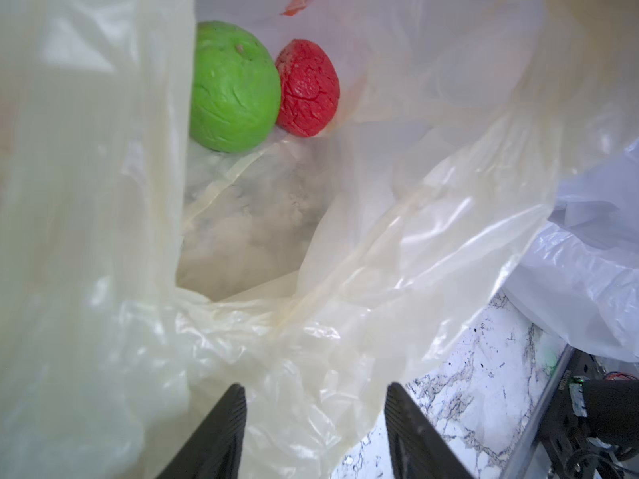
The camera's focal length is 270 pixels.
<question>Need the farther of the point at (311, 44) and the point at (568, 419) from the camera.
A. the point at (311, 44)
B. the point at (568, 419)</question>
<answer>B. the point at (568, 419)</answer>
<question>Tell me how far into the scene the point at (372, 457) sits, measured from the camera.
A. 364 mm
B. 179 mm</question>
<answer>B. 179 mm</answer>
<question>Which is closest to the camera between the point at (214, 415) and the point at (467, 352)?
A. the point at (467, 352)
B. the point at (214, 415)</question>
<answer>B. the point at (214, 415)</answer>
<question>Could you estimate how far the point at (517, 372) is from the camera?
A. 303 mm
B. 120 mm
C. 481 mm
D. 191 mm</question>
<answer>A. 303 mm</answer>
<question>Tell me the distance between the point at (517, 372) and the point at (311, 44).
A. 368 mm
B. 201 mm
C. 673 mm</question>
<answer>A. 368 mm</answer>
